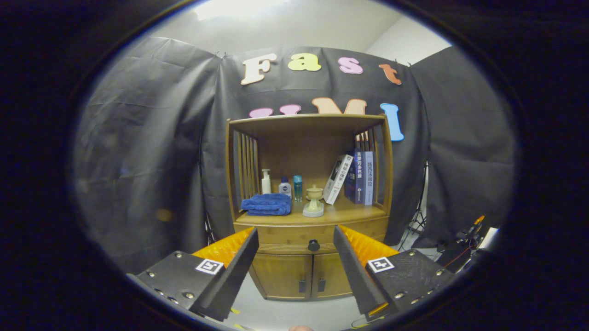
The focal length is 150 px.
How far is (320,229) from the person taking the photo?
44.4 centimetres

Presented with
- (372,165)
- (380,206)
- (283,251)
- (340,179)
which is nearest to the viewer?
(283,251)

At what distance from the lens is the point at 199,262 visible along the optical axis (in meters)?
0.061

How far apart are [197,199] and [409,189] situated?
1.396m

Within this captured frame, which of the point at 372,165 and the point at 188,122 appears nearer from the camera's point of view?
the point at 372,165

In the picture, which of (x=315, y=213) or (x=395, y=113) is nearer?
(x=315, y=213)

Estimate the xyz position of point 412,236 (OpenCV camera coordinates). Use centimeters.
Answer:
(114.9, 75.3, 104.2)

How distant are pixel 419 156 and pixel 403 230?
70.5 centimetres

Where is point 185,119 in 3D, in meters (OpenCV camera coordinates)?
(-0.620, -0.330, 0.618)

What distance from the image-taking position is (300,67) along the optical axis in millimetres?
826

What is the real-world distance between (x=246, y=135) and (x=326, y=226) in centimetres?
52.4

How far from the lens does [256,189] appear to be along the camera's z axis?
2.403 feet

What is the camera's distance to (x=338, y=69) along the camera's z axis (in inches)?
32.17

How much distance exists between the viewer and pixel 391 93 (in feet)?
2.666

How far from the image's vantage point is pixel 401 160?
0.831 meters

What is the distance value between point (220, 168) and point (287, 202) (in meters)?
0.510

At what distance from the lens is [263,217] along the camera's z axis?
1.640 ft

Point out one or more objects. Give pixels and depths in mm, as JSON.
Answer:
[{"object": "pale lidded jar", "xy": [314, 201], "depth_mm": 535}, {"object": "cabinet", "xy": [307, 271], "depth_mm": 456}, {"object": "drawer", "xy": [280, 235], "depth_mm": 446}, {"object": "dark round knob", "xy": [314, 245], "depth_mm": 420}, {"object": "folded blue towel", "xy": [267, 204], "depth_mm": 515}]
